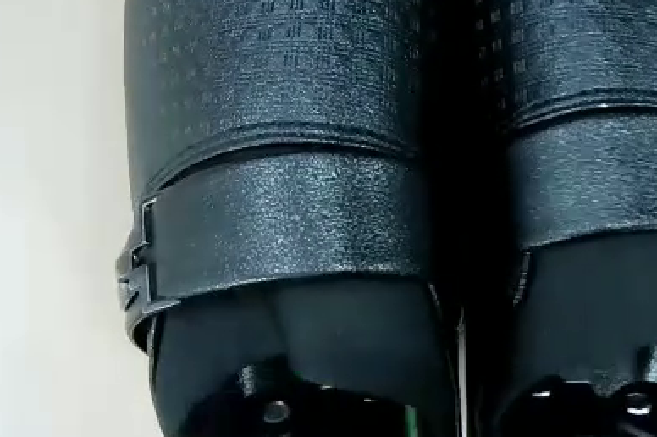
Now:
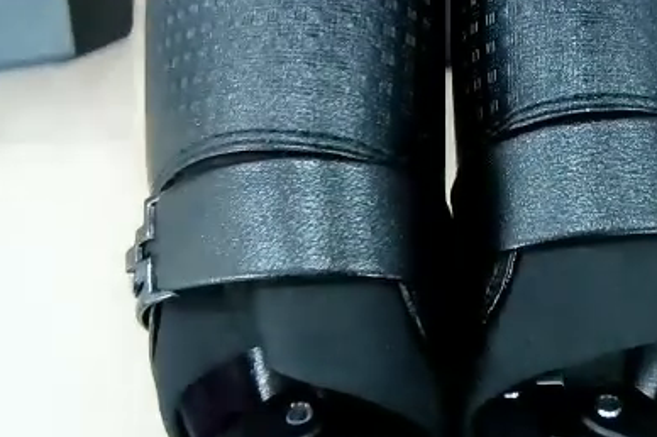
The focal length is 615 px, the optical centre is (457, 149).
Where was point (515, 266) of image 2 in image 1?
moved
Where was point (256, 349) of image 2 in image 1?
moved
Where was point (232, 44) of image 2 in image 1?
moved
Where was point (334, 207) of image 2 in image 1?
moved
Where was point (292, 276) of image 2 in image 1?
moved
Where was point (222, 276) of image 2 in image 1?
moved
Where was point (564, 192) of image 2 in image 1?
moved
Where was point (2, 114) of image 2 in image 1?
out of view
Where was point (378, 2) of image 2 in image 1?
moved
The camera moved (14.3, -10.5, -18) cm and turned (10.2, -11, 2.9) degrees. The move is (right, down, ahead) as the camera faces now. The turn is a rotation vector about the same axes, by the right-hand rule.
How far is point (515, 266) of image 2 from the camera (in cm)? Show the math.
Same point in image 1: it moved, so can't triangulate
Depth by eye: about 10.5 cm
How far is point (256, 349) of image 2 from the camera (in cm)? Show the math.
Same point in image 1: it moved, so can't triangulate
Depth by eye: about 10.0 cm
